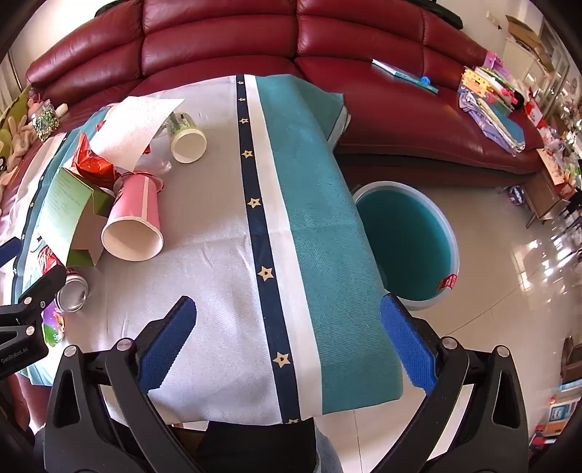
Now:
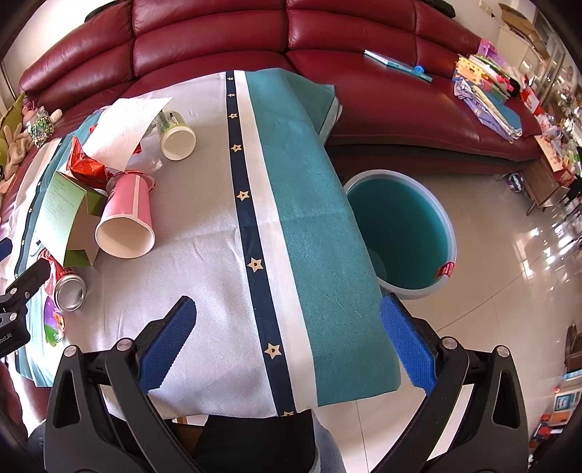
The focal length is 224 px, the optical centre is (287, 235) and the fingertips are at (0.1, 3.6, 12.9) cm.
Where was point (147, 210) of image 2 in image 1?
[156, 213]
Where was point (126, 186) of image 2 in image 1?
[134, 187]
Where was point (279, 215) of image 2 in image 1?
[290, 224]
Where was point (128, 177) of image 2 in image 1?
[137, 178]
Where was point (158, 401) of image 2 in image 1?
[161, 406]
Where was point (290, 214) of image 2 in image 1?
[301, 223]
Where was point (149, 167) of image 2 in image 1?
[158, 168]
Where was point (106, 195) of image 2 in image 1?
[113, 195]
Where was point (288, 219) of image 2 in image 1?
[300, 228]
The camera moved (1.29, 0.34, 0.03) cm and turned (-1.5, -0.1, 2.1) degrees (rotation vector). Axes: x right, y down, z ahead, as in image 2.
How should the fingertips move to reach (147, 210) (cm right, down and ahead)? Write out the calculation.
Same point in image 1: (156, 213)
Lens distortion: too large to triangulate
Depth ≈ 22.0 cm
Right of the camera ≈ -16.1 cm
Down from the camera ≈ -2.8 cm
From the fingertips = (right, down, depth) - fingertips = (-16.1, -2.8, 22.0) - (0.1, 3.6, 12.9) = (-16.2, -6.4, 9.1) cm
Between the fingers? no
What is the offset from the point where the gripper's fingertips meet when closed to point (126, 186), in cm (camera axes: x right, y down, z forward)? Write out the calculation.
Same point in image 1: (134, 187)
Lens distortion: too large to triangulate
Depth ≈ 20.6 cm
Right of the camera ≈ -18.8 cm
Down from the camera ≈ -5.6 cm
From the fingertips = (right, down, depth) - fingertips = (-18.8, -5.6, 20.6) - (0.1, 3.6, 12.9) = (-18.9, -9.2, 7.7) cm
Between the fingers? no
